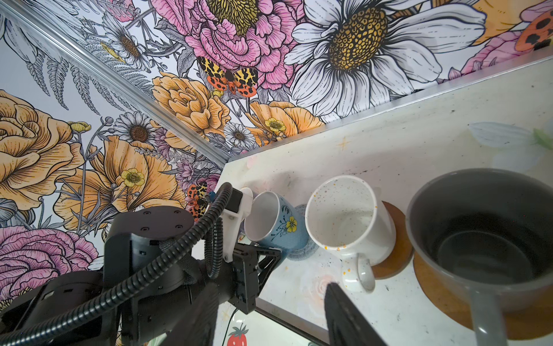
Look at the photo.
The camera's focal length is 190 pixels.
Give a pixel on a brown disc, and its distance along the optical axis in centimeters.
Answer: (434, 291), 21.4 cm
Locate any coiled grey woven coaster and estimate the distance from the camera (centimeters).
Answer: I can't tell, because I don't see any coiled grey woven coaster.
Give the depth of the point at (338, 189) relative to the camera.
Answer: About 26.7 cm from the camera.
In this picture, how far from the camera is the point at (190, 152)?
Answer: About 78.2 cm.
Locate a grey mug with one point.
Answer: (478, 227)
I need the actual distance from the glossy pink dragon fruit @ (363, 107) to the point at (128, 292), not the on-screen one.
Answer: I can't find the glossy pink dragon fruit in this picture.
